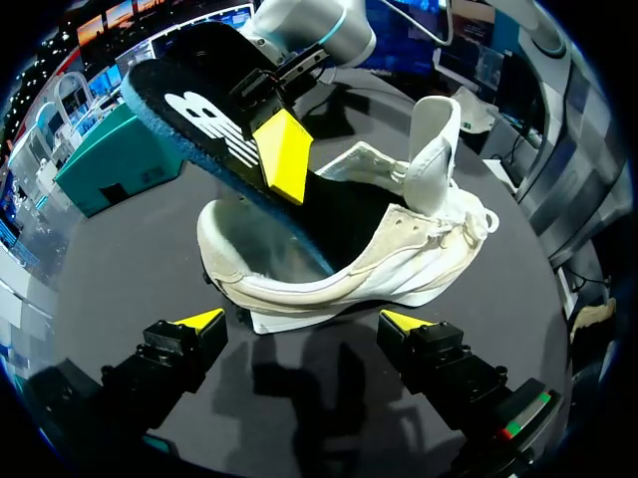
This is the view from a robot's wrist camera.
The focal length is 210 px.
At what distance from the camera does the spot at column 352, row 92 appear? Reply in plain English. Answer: The camera is 19.0 inches from the spot at column 352, row 92.
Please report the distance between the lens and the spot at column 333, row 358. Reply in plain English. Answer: That's 6.5 inches.
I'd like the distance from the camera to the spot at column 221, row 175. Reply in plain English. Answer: Roughly 2.5 inches.
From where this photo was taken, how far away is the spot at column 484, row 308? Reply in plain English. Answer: Its depth is about 6.9 inches.
